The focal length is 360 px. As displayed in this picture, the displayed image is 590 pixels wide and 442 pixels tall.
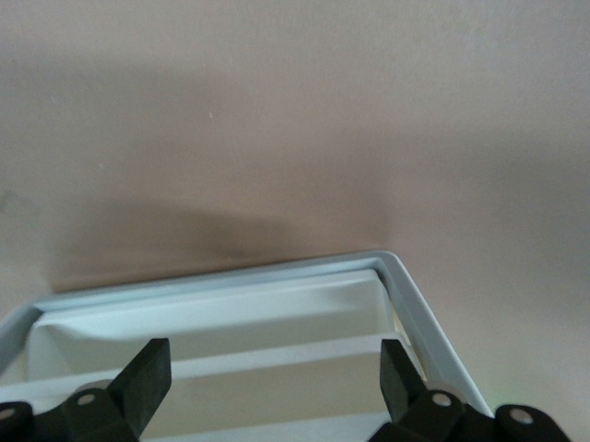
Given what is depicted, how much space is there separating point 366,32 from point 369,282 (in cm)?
16.0

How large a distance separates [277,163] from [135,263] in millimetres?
135

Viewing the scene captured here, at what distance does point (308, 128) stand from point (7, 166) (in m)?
0.198

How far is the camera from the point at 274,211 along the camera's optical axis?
0.838ft

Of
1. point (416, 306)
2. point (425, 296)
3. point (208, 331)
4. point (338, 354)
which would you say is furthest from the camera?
point (425, 296)

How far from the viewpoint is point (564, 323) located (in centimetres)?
31.4

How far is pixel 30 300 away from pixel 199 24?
23.6 centimetres

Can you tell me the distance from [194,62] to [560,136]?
24.2 cm

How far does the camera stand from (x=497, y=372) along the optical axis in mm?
340

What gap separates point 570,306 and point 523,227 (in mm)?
99

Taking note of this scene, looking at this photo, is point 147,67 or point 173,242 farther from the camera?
point 173,242

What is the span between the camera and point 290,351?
0.646 ft

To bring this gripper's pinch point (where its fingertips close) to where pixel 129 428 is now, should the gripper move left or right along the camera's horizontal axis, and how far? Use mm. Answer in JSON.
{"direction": "left", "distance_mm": 30}

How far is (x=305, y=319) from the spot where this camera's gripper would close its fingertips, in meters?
0.107

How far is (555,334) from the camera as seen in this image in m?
0.319

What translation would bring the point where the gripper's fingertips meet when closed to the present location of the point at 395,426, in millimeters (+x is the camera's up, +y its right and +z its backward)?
(13, 34, 78)

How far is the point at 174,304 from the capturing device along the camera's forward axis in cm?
26.1

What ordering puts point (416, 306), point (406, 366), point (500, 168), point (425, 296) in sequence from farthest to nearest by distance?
point (425, 296) > point (500, 168) > point (416, 306) > point (406, 366)

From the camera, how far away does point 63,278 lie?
27.6 centimetres

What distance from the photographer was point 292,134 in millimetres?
230

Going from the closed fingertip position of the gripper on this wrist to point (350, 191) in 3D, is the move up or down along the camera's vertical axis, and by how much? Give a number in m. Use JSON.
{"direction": "up", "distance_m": 0.086}

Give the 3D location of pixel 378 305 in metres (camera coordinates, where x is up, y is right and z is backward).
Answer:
(-0.058, 0.058, -0.256)

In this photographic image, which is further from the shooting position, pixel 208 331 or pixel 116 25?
pixel 208 331

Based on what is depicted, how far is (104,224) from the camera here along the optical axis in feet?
0.836

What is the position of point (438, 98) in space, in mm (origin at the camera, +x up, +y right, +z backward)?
(80, 88, -223)

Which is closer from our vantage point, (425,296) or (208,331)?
(208,331)

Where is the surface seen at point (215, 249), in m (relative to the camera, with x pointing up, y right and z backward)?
(-0.018, -0.062, -0.268)
